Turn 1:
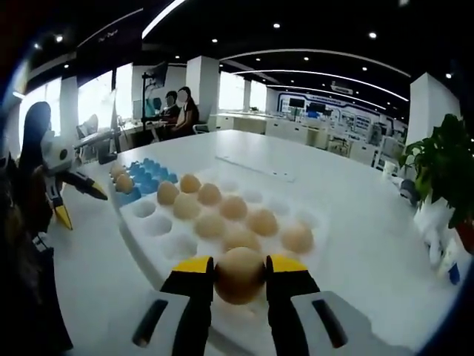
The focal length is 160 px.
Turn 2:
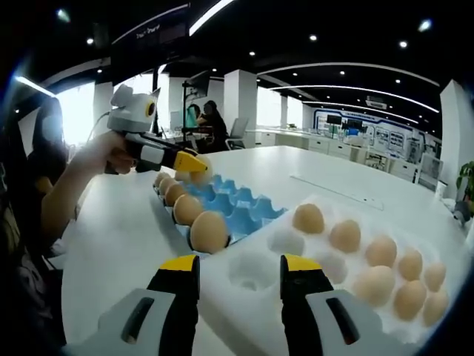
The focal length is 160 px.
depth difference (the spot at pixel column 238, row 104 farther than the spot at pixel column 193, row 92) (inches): 87.6
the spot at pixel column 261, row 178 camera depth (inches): 17.0
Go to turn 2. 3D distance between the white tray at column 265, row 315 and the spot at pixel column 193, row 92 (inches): 79.6
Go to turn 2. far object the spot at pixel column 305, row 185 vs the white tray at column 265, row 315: spot at pixel column 305, row 185
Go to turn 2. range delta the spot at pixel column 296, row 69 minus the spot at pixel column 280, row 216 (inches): 128.3
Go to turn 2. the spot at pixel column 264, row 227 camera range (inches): 6.9
